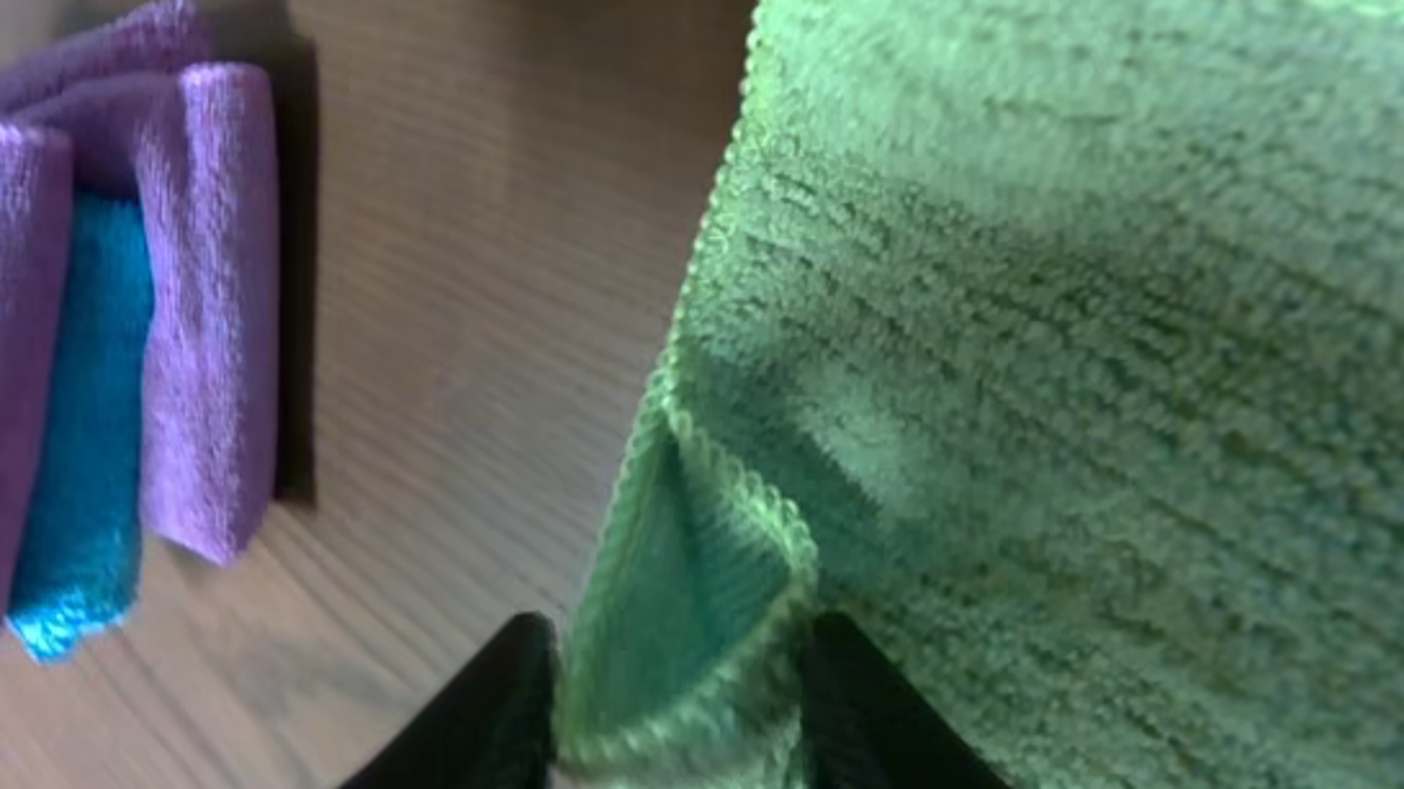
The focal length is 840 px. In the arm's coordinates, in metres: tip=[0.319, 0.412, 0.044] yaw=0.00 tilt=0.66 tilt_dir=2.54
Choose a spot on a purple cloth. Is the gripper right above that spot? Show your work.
Purple cloth: pixel (117, 116)
Spot straight below the gripper: (743, 626)
Error right in the picture ≈ -0.159 m
Error up in the picture ≈ 0.085 m
Picture right, in the arm's axes = (cos(yaw), sin(yaw)) = (cos(0.00), sin(0.00)) = (1.000, 0.000)
Picture up, in the arm's axes = (-sin(yaw), cos(yaw)) = (0.000, 1.000)
Move = error right × picture right + error up × picture up = -0.159 × (1.000, 0.000) + 0.085 × (0.000, 1.000) = (-0.159, 0.085) m
Goal = tip + move = (0.319, 0.412) + (-0.159, 0.085) = (0.160, 0.497) m
Distance to move = √((-0.159)² + 0.085²) = 0.180 m
Lined up (within 0.02 m)? 0.180 ≥ 0.02, so no
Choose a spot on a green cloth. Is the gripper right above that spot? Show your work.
Green cloth: pixel (1071, 415)
Spot straight below the gripper: (743, 626)
Error right in the picture ≈ 0.037 m
Error up in the picture ≈ 0.030 m
Picture right, in the arm's axes = (cos(yaw), sin(yaw)) = (cos(0.00), sin(0.00)) = (1.000, 0.000)
Picture up, in the arm's axes = (-sin(yaw), cos(yaw)) = (0.000, 1.000)
Move = error right × picture right + error up × picture up = 0.037 × (1.000, 0.000) + 0.030 × (0.000, 1.000) = (0.037, 0.030) m
Goal = tip + move = (0.319, 0.412) + (0.037, 0.030) = (0.356, 0.442) m
Distance to move = √(0.037² + 0.030²) = 0.048 m
Lined up (within 0.02 m)? 0.048 ≥ 0.02, so no
